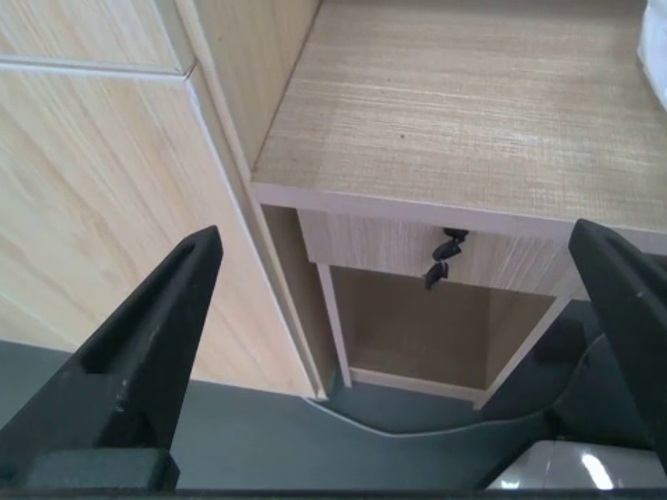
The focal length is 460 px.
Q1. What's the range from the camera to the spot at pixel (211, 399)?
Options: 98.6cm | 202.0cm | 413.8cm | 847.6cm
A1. 98.6cm

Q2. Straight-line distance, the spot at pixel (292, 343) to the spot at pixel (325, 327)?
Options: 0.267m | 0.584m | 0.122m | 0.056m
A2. 0.122m

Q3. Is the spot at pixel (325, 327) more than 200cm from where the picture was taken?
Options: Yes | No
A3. No

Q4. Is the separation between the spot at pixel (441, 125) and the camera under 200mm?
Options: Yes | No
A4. No

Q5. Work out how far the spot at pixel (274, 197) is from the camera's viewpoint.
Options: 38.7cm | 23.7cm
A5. 38.7cm

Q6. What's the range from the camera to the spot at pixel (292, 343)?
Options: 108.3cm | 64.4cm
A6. 64.4cm

